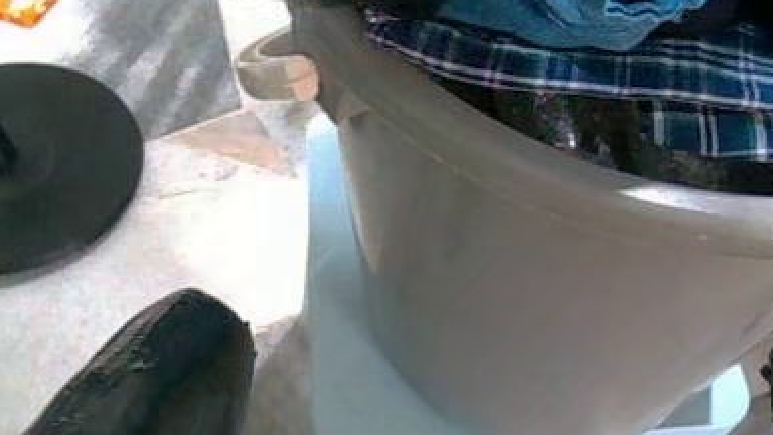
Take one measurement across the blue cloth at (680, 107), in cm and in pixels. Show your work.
Actual size ≈ 3.6 cm
Endpoints: (669, 147), (700, 36)
Size in pixels = sqrt((700 - 669)^2 + (147 - 36)^2) = 115 px
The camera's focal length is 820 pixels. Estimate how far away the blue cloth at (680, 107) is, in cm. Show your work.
Depth = focal length * actual size / size in pixels = 820 * 3.6 / 115 = 25.7 cm
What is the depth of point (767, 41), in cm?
25.3
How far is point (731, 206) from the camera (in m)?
0.229
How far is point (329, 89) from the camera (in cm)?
27.6
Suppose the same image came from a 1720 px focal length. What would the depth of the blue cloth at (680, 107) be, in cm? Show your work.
Depth = focal length * actual size / size in pixels = 1720 * 3.6 / 115 = 53.8 cm
